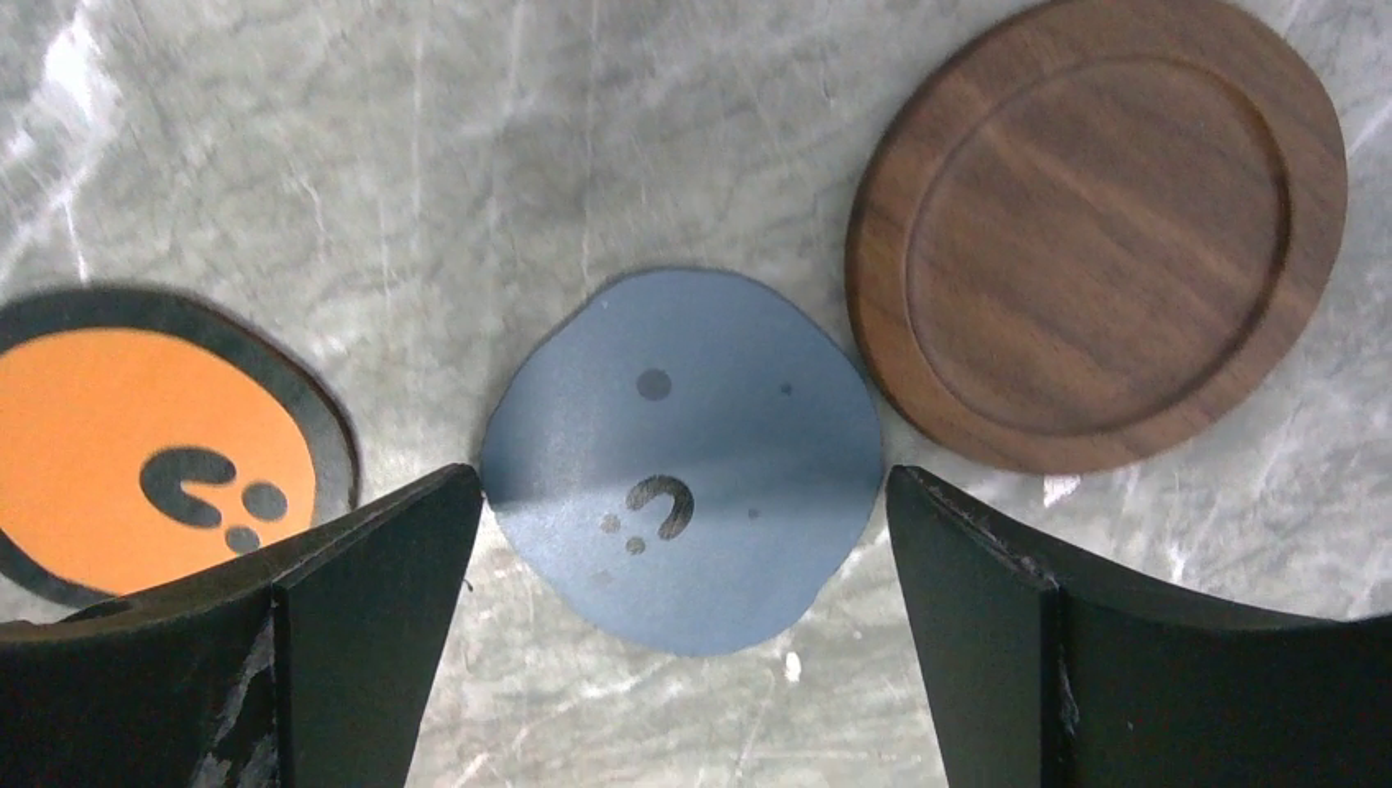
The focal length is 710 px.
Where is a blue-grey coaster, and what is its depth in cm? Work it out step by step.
Location: (683, 468)
Edges: (559, 591), (819, 331)
Span in pixels = √((819 - 559)² + (591 - 331)²) = 368 px
Real span ≈ 8.2 cm
Depth = focal length · real span / span in pixels = 710 · 8.2 / 368 = 15.8 cm
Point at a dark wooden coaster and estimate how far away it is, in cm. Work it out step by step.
Location: (1103, 197)
Edges: (849, 236), (1340, 236)
Span in pixels = 1340 - 849 = 491 px
Real span ≈ 9.2 cm
Depth = focal length · real span / span in pixels = 710 · 9.2 / 491 = 13.3 cm
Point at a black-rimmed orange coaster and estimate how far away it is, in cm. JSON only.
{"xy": [181, 458], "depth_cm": 15.0}
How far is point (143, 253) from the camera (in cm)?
13.7
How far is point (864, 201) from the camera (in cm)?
13.1
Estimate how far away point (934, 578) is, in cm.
11.7
